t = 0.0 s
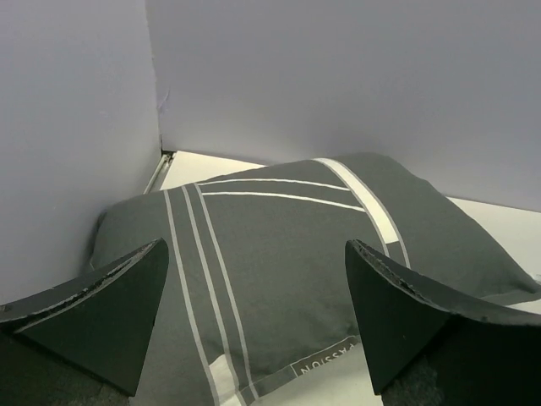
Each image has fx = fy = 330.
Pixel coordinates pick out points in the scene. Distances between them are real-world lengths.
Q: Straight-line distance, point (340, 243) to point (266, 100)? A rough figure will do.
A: 45 cm
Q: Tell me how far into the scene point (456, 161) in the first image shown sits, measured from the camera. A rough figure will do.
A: 84 cm
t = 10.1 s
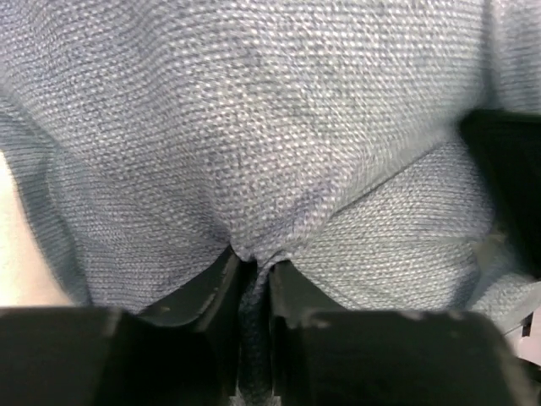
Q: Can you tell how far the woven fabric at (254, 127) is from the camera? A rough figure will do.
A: 11 cm
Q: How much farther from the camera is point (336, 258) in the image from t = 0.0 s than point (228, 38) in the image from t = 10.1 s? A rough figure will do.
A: 36 cm
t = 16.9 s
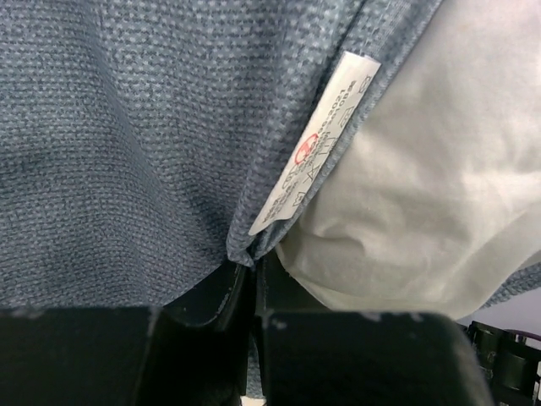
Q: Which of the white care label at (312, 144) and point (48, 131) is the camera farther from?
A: point (48, 131)
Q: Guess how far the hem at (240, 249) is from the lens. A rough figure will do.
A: 11 cm
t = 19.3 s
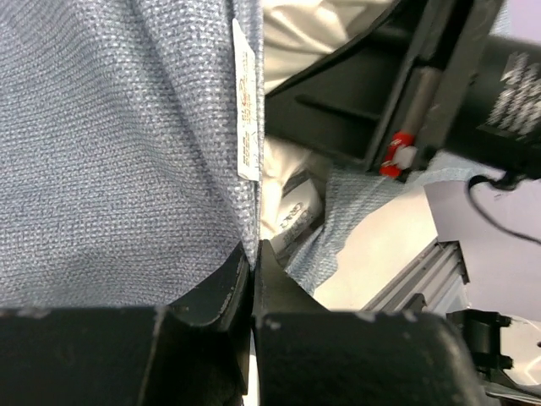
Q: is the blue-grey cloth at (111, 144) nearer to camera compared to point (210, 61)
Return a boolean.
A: false
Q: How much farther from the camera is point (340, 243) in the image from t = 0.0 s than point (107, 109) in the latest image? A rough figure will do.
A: 33 cm
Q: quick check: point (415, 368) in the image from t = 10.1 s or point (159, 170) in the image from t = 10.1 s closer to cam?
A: point (415, 368) in the image from t = 10.1 s
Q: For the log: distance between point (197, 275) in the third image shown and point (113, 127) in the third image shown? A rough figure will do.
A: 7 cm
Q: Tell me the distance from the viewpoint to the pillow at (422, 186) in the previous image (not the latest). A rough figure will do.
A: 11 cm
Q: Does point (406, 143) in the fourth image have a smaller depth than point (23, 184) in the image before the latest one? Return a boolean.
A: false
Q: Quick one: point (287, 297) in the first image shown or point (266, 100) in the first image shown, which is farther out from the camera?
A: point (266, 100) in the first image shown
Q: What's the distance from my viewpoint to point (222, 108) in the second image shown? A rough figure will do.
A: 11 cm
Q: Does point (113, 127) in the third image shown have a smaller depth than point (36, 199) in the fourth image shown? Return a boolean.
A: true
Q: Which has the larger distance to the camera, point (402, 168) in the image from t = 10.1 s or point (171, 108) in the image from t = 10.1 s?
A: point (402, 168) in the image from t = 10.1 s
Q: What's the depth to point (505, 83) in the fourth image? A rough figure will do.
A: 14 cm
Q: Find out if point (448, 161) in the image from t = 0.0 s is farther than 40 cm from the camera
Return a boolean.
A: true
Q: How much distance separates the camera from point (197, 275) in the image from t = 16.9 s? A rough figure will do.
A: 14 cm
